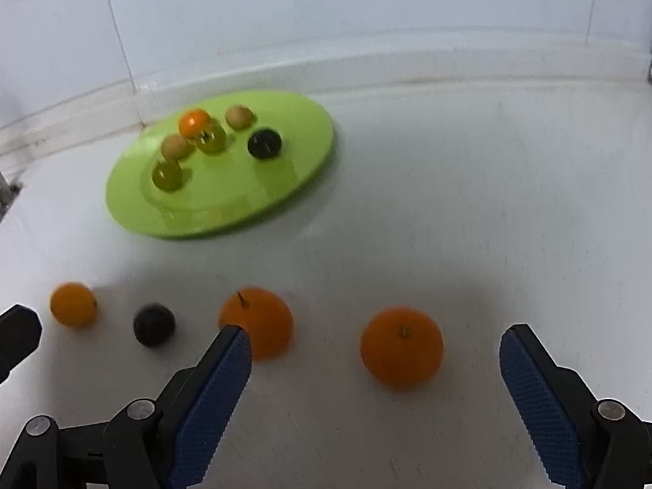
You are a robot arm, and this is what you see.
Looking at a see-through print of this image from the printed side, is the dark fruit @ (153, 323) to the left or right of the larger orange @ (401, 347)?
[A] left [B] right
[A] left
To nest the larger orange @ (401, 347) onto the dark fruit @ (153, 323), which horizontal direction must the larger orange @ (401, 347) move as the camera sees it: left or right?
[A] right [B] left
[B] left
